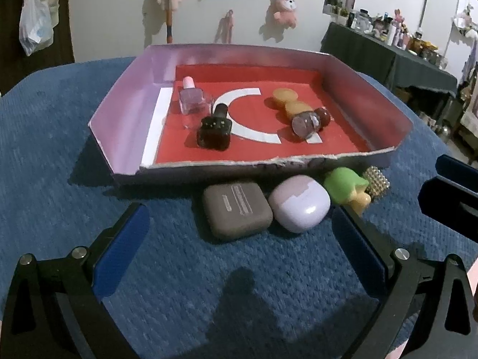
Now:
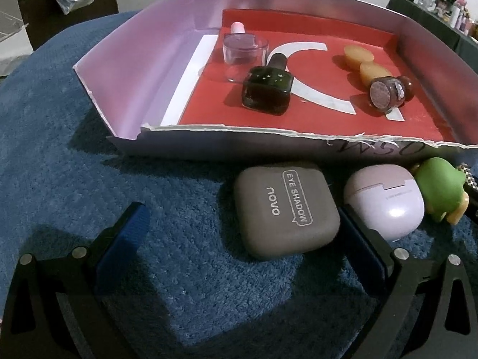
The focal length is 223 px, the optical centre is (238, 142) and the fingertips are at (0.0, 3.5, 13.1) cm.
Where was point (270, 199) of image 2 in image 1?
[225, 202]
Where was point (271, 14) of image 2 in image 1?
[215, 68]
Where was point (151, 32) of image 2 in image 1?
[126, 93]
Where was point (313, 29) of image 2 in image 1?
[249, 76]
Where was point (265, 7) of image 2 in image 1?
[209, 62]
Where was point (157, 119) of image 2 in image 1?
[139, 159]
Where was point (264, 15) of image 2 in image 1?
[209, 69]
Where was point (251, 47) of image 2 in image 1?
[200, 102]
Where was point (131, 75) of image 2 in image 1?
[118, 128]
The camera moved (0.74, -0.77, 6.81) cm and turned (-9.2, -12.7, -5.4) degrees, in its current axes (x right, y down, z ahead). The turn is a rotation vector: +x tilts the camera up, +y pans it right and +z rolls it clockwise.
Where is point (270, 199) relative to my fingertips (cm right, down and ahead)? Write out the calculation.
In image 1: (225, 202)
Lens distortion: small
Corrected for the turn = (225, 202) rotated by (9.2, 12.7, 5.4) degrees = (271, 166)
Disparity in y = 166 − 199 = -33 px
Pixels from centre = 166 − 142 = 24 px
Depth = (focal length × move down − pixels from centre × move ahead) / disparity = (223 × (-0.77) − 24 × 6.81) / (-33) = (-171.71 − 163.44) / (-33) = -335.15 / (-33) = 10.2 cm
Right of the camera = (x − centre x) × depth / focal length = (270 − 238) × 10.2 / 223 = 1.5 cm
Down from the camera = (y − centre y) × depth / focal length = (199 − 142) × 10.2 / 223 = 2.6 cm
From the fingertips = (right, down, depth) − fingertips = (1.5, 2.6, 10.2) − (0.0, 3.5, 13.1) = (1.5, -0.9, -2.9) cm
Would the fingertips close on that exact spot? maybe
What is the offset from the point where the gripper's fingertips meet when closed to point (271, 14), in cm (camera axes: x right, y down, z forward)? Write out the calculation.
In image 1: (215, 68)
Lens distortion: too large to triangulate
Estimated depth ≈ 25.1 cm
Right of the camera ≈ 4.2 cm
Down from the camera ≈ -16.4 cm
From the fingertips = (right, down, depth) − fingertips = (4.2, -16.4, 25.1) − (0.0, 3.5, 13.1) = (4.2, -19.9, 12.0) cm
Would the fingertips close on that exact spot? no
